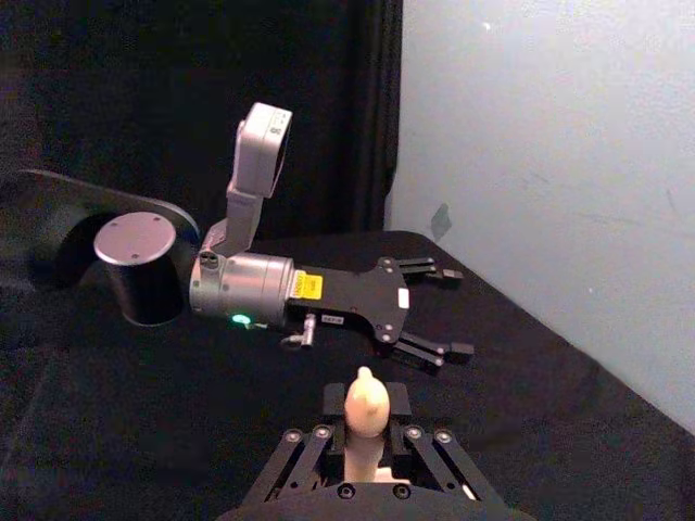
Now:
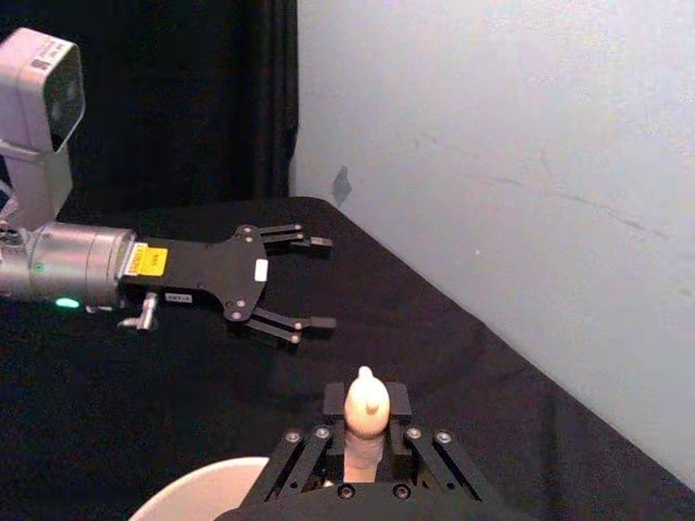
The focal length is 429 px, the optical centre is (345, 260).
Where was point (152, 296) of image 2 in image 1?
[311, 317]
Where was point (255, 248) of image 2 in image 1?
[396, 277]
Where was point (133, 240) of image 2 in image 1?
[293, 267]
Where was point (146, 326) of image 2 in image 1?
[308, 342]
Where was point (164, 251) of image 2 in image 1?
[319, 278]
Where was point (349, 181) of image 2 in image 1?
[449, 218]
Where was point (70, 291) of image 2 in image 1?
[247, 309]
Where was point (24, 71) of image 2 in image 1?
[266, 136]
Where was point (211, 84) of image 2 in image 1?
[319, 127]
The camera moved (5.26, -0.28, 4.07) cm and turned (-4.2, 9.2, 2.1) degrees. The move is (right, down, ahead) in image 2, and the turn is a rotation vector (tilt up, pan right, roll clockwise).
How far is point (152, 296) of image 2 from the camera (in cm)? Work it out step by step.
In image 1: (311, 317)
Lens distortion: small
Without the rotation = (311, 317) rotated by (4.2, -9.2, -2.1) degrees = (242, 289)
Shift in x = 242 - 152 = 90 px
Pixels from centre = 242 - 345 = -103 px
Depth = (focal length * move right - pixels from centre * move ahead) / shift = (429 * 5.26 - (-103) * 4.07) / 90 = (2256.54 - (-419.21)) / 90 = 2675.75 / 90 = 29.7 cm
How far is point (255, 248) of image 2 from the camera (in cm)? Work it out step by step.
In image 1: (396, 277)
Lens distortion: small
Without the rotation = (396, 277) rotated by (4.2, -9.2, -2.1) degrees = (327, 245)
Shift in x = 327 - 255 = 72 px
Pixels from centre = 327 - 345 = -18 px
Depth = (focal length * move right - pixels from centre * move ahead) / shift = (429 * 5.26 - (-18) * 4.07) / 72 = (2256.54 - (-73.26)) / 72 = 2329.8 / 72 = 32.4 cm
